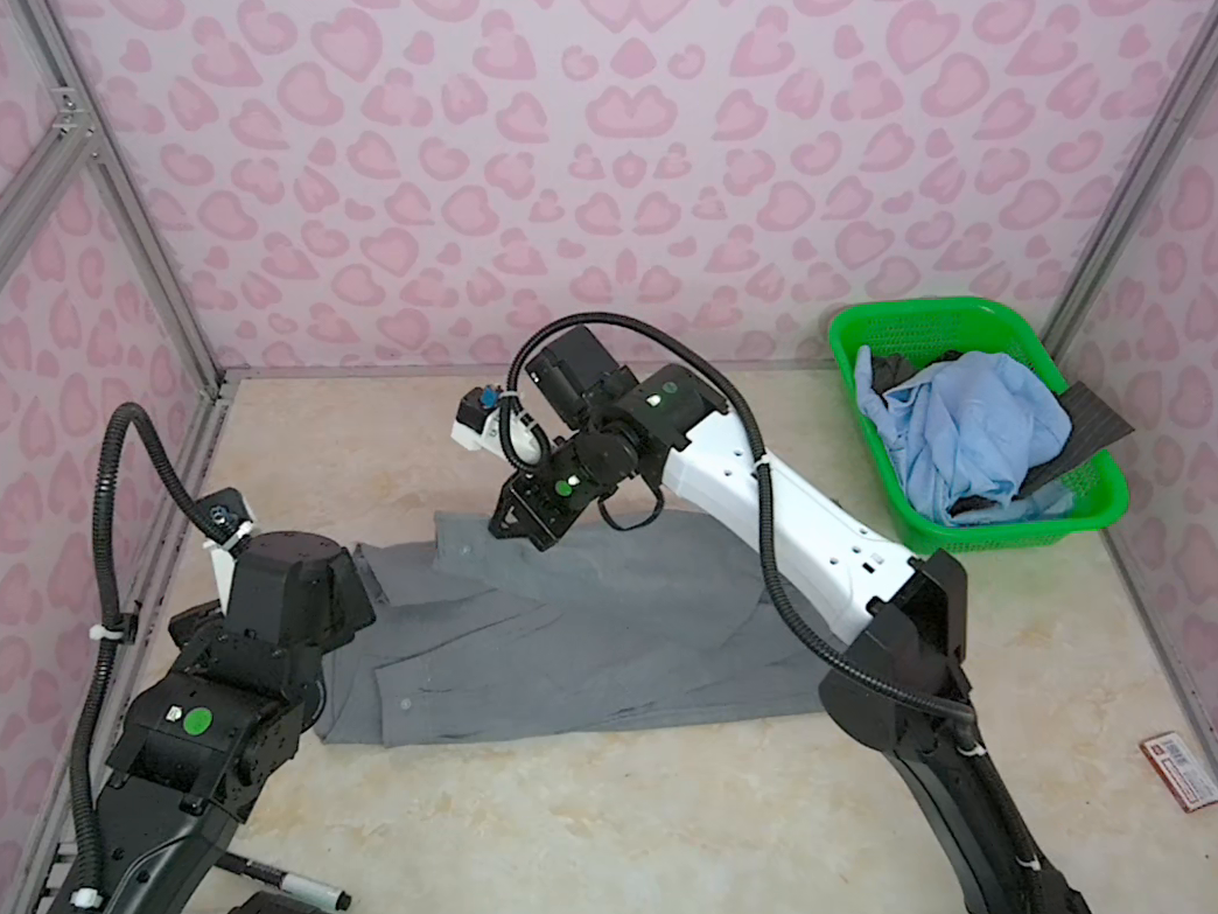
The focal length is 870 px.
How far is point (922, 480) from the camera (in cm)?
97.3
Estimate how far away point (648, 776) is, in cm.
87.1
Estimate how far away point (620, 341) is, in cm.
123.5
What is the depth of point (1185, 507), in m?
1.00
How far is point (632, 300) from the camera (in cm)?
118.9
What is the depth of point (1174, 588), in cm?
101.5
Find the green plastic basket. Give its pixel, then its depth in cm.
(912, 323), 118.4 cm
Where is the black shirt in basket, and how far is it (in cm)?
(1093, 426), 100.9 cm
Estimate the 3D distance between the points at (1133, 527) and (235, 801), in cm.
106.7
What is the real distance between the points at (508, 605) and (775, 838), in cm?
36.7
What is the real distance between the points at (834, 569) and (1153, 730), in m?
0.57
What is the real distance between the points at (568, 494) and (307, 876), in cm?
43.7
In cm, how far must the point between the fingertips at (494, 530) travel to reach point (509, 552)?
3.5
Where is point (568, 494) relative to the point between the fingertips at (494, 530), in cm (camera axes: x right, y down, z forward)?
7.3, -4.0, -9.4
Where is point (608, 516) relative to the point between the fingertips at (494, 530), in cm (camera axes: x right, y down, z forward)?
10.8, -2.0, -7.5
